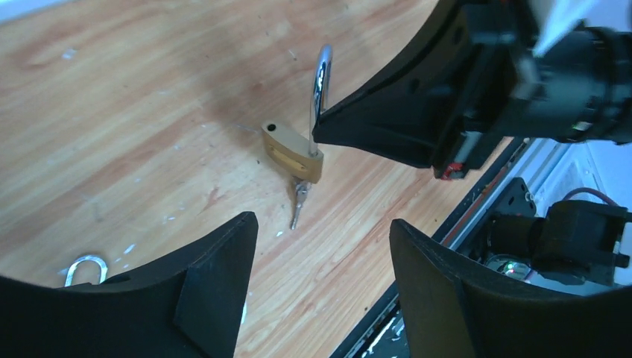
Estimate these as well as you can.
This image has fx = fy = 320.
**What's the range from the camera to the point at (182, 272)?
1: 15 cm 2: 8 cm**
2: 8 cm

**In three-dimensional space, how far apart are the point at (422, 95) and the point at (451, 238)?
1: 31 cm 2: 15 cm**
1: 31 cm

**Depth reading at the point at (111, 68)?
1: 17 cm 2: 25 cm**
2: 25 cm

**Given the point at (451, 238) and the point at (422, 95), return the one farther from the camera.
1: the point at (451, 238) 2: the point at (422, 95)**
1: the point at (451, 238)

